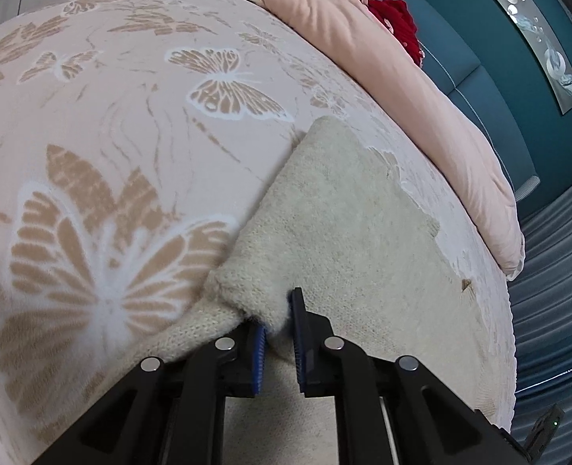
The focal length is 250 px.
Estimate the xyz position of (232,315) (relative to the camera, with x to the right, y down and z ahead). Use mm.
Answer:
(-21, 32, 89)

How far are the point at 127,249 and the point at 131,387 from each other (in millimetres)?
61

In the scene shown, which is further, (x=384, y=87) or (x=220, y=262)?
(x=384, y=87)

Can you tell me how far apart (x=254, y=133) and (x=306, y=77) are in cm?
21.3

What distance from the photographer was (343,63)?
498 mm

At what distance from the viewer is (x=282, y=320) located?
98 mm

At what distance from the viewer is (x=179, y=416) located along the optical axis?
0.041m

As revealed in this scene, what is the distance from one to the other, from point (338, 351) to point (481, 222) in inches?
40.69

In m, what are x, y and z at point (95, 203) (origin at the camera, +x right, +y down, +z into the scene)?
(-0.087, -0.013, 0.086)

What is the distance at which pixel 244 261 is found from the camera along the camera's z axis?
10.7 centimetres

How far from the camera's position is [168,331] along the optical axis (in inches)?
3.00

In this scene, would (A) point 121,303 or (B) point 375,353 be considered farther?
(B) point 375,353

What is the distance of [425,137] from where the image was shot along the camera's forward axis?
56.6cm

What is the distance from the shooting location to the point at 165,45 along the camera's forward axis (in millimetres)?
160

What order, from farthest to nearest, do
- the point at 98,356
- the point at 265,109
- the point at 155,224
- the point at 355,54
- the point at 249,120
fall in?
the point at 355,54 > the point at 265,109 > the point at 249,120 > the point at 155,224 > the point at 98,356

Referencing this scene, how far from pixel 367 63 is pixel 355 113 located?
270mm

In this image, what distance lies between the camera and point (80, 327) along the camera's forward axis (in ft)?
0.210

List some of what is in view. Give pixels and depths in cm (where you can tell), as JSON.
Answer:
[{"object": "cream knitted sweater", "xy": [338, 222], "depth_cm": 17.4}, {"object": "teal headboard", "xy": [449, 49]}]
